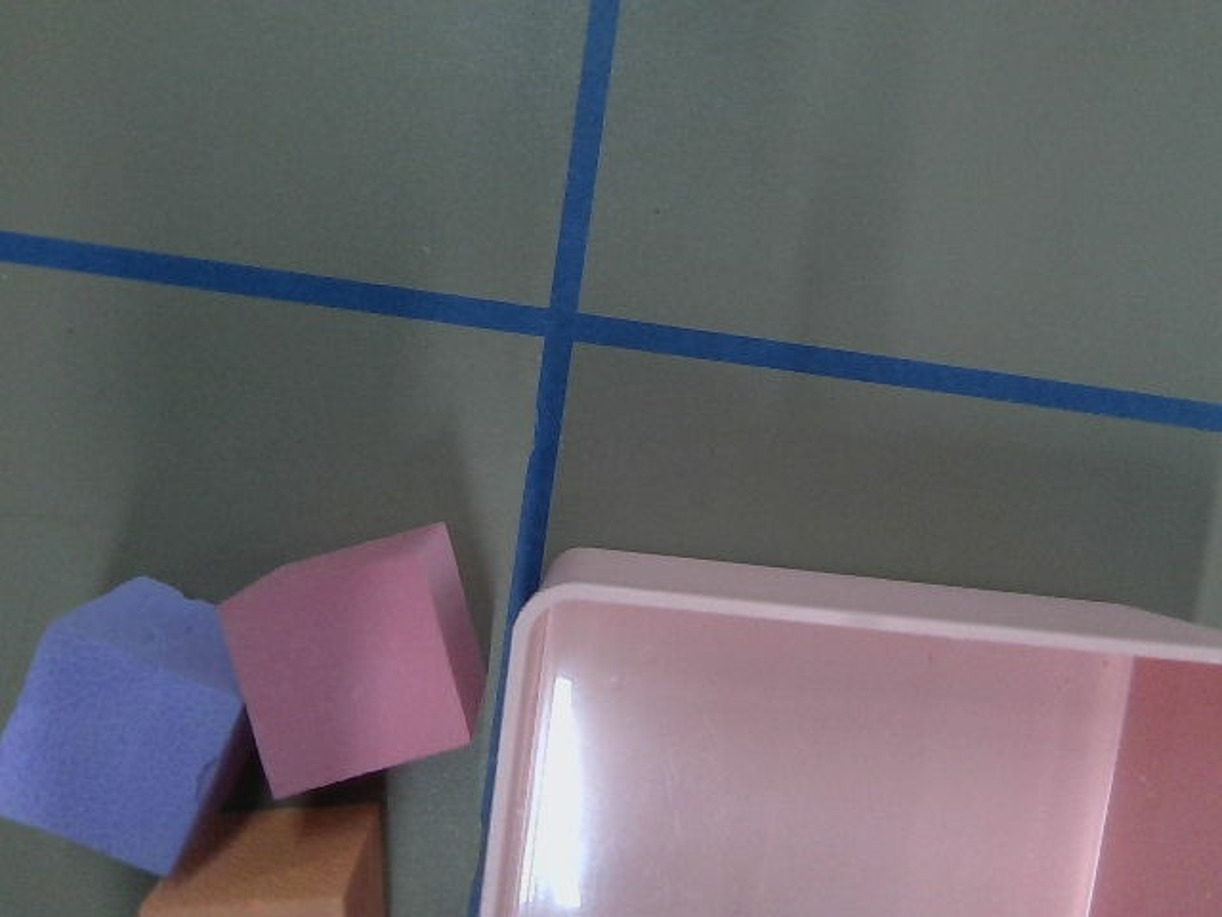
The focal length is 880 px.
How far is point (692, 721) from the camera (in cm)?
32.3
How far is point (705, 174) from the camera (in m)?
0.31
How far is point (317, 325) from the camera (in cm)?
30.4
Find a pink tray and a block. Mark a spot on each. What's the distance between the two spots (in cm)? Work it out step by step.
Pink tray: at (736, 740), depth ≈ 32.4 cm
Block: at (125, 740), depth ≈ 25.4 cm
Offset across the image ≈ 18.8 cm
Depth offset = 32.4 - 25.4 = 7.0 cm
Total distance = √(offset across the image² + depth offset²) = √(18.8² + 7.0²) = 20.1 cm
